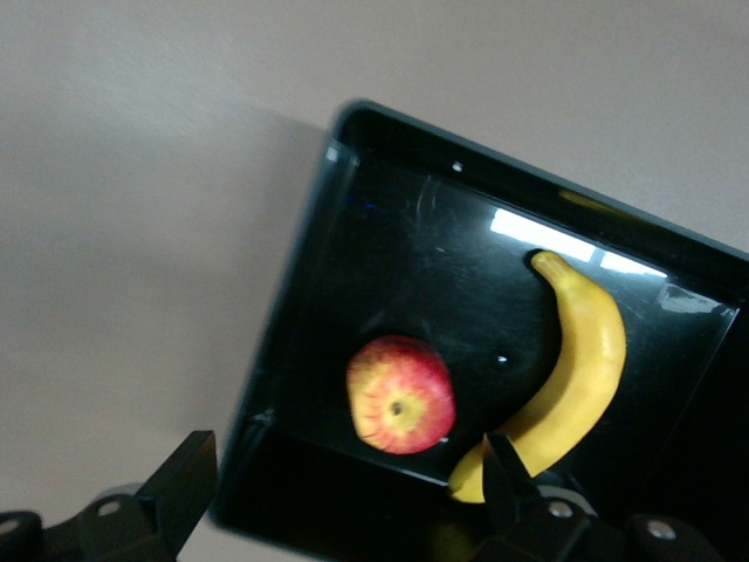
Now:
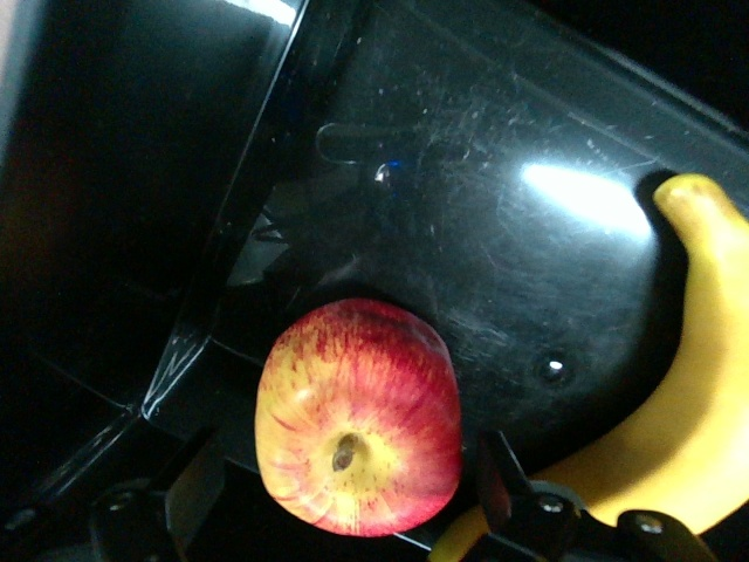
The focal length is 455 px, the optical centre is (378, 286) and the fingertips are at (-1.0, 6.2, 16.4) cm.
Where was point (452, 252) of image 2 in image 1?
[434, 304]
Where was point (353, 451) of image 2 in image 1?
[401, 406]
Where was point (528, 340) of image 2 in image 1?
[483, 346]
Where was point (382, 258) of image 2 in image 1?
[396, 311]
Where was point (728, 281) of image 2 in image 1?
[572, 300]
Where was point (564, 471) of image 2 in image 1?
[515, 419]
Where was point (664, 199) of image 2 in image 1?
[535, 264]
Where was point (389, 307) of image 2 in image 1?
[406, 337]
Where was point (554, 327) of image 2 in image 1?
[495, 337]
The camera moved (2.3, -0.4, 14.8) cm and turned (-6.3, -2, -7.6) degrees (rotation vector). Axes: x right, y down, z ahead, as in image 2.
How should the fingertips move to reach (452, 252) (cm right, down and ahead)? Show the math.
In image 1: (434, 304)
Lens distortion: small
Without the rotation = (434, 304) rotated by (6.3, 2, 7.6) degrees = (451, 262)
Shift in y = 262 − 252 = 10 px
Pixels from centre = 262 − 286 = -24 px
Depth = (focal length × move down − pixels from centre × move ahead) / shift = (455 × (-0.4) − (-24) × 14.8) / 10 = (-182 − (-355.2)) / 10 = 173.2 / 10 = 17.3 cm
Right of the camera = (x − centre x) × depth / focal length = (452 − 378) × 17.3 / 455 = 2.8 cm
Down from the camera = (y − centre y) × depth / focal length = (252 − 286) × 17.3 / 455 = -1.3 cm
Offset = (right, down, depth) − fingertips = (2.8, -1.3, 17.3) − (-1.0, 6.2, 16.4) = (3.8, -7.5, 0.9) cm
Is that point where the fingertips would close? no
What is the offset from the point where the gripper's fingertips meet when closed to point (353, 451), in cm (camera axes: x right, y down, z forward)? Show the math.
In image 1: (401, 406)
Lens distortion: small
Without the rotation = (401, 406) rotated by (6.3, 2, 7.6) degrees = (404, 357)
Shift in y = 357 − 451 = -94 px
Pixels from centre = 357 − 286 = 71 px
Depth = (focal length × move down − pixels from centre × move ahead) / shift = (455 × (-0.4) − 71 × 14.8) / (-94) = (-182 − 1050.8) / (-94) = -1232.8 / (-94) = 13.1 cm
Right of the camera = (x − centre x) × depth / focal length = (353 − 378) × 13.1 / 455 = -0.7 cm
Down from the camera = (y − centre y) × depth / focal length = (451 − 286) × 13.1 / 455 = 4.8 cm
Offset = (right, down, depth) − fingertips = (-0.7, 4.8, 13.1) − (-1.0, 6.2, 16.4) = (0.3, -1.4, -3.3) cm
Is that point where the fingertips would close? maybe
